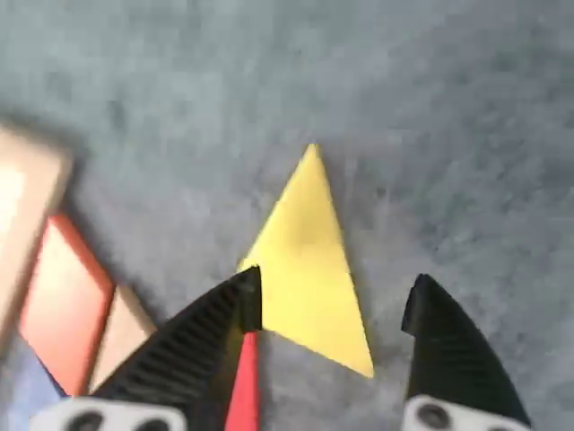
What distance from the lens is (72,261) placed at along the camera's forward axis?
153mm

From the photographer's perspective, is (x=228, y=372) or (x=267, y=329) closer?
(x=228, y=372)

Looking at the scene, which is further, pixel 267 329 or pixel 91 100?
pixel 267 329

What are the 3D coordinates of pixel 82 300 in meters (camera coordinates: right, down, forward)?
(-0.076, 0.034, 0.156)

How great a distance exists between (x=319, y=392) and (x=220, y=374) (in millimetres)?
98

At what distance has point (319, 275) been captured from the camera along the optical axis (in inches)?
6.19

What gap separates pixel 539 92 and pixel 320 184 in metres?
0.080

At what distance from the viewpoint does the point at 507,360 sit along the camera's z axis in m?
0.171

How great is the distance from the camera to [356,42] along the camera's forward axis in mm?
134

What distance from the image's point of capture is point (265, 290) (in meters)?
0.159

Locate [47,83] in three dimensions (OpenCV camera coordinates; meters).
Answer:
(-0.078, -0.043, 0.136)

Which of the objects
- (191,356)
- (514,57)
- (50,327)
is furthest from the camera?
(50,327)

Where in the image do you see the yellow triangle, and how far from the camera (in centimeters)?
[305, 270], 15.7 centimeters

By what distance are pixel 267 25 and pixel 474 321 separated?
13.7 cm

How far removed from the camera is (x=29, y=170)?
5.43 inches

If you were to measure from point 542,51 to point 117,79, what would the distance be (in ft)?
0.465

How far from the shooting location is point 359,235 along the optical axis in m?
0.153

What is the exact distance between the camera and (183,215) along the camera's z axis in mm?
150
